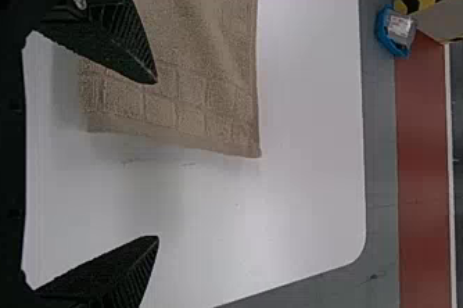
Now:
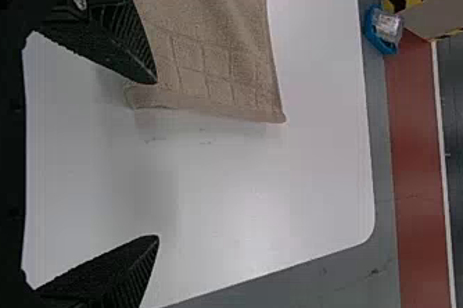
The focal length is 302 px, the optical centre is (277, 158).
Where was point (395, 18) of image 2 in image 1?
[407, 20]
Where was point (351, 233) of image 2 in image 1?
[339, 254]
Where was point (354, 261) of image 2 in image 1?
[353, 265]
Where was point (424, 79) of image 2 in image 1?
[435, 83]
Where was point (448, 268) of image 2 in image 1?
[450, 275]
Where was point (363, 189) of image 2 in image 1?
[355, 208]
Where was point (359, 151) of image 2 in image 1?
[352, 169]
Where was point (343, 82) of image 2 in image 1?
[338, 98]
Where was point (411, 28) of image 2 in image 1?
[423, 30]
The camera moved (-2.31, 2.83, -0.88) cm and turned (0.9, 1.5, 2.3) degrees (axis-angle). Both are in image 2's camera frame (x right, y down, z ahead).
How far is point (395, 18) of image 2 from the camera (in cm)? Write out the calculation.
Same point in image 1: (407, 20)
Lens distortion: small
Corrected for the turn = (407, 20) rotated by (-0.9, -1.5, -2.3) degrees = (391, 22)
Parallax in x = 391 - 395 = -4 px, too small to triangulate
Depth ~ 194.2 cm
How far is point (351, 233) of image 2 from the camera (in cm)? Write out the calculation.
Same point in image 1: (339, 254)
Lens distortion: small
Corrected for the turn = (339, 254) rotated by (-0.9, -1.5, -2.3) degrees = (335, 256)
Parallax in y = 256 - 233 = 23 px
Pixels from centre = 256 - 158 = 98 px
Depth = (focal length * move down - pixels from centre * move ahead) / parallax = (302 * 2.83 - 98 * (-0.88)) / 23 = (854.66 - (-86.24)) / 23 = 940.9 / 23 = 40.9 cm
